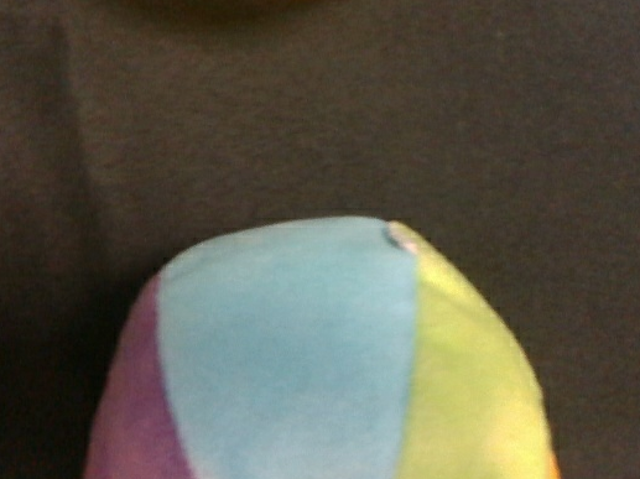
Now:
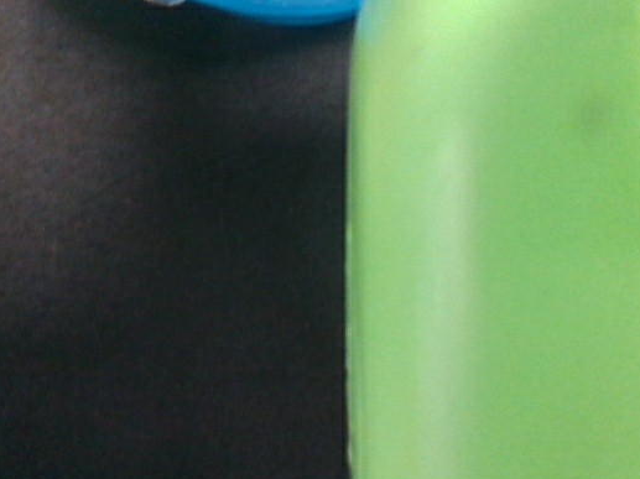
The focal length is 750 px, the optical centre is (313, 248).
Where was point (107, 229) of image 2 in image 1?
[543, 21]
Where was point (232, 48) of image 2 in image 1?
out of view
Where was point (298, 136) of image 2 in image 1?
out of view
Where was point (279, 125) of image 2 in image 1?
out of view
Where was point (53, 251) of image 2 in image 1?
[496, 39]
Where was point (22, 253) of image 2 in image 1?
[470, 39]
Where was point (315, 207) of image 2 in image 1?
out of view
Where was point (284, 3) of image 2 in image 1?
out of view
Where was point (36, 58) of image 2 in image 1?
out of view
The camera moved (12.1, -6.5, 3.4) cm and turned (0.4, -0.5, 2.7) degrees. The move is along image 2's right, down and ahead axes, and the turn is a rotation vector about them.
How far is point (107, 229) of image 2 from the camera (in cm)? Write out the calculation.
Same point in image 1: (543, 21)
Lens distortion: small
With the camera's turn undone = (543, 21) rotated by (-0.4, 0.5, -2.7) degrees = (539, 15)
Disparity in x = 539 - 107 = 432 px
Pixels from centre = 539 - 313 = 226 px
Depth = (focal length * move right - pixels from centre * move ahead) / disparity = (750 * 12.1 - 226 * 3.4) / 432 = (9075 - 768.4) / 432 = 8306.6 / 432 = 19.2 cm
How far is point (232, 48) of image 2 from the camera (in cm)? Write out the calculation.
Same point in image 1: out of view, so can't triangulate
Depth: about 19.4 cm
